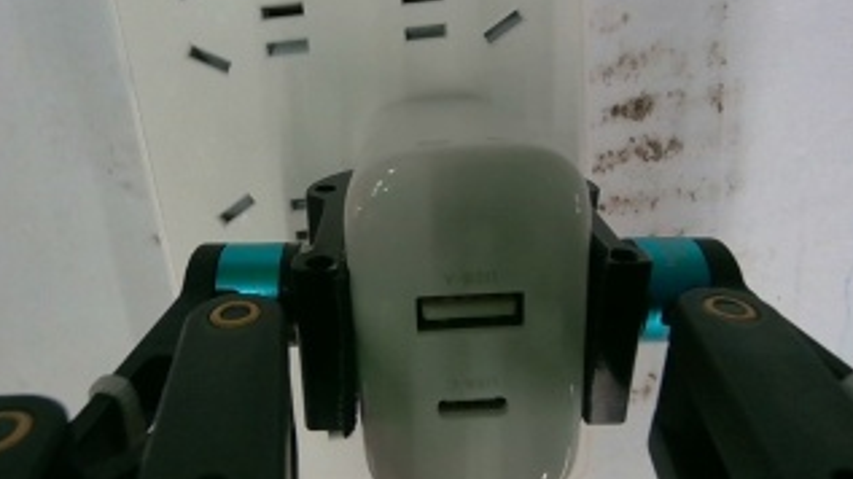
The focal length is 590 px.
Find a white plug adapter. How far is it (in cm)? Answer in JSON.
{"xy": [466, 200], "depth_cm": 7.8}
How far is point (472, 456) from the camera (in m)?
0.087
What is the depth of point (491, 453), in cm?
8.6
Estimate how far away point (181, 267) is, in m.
0.117
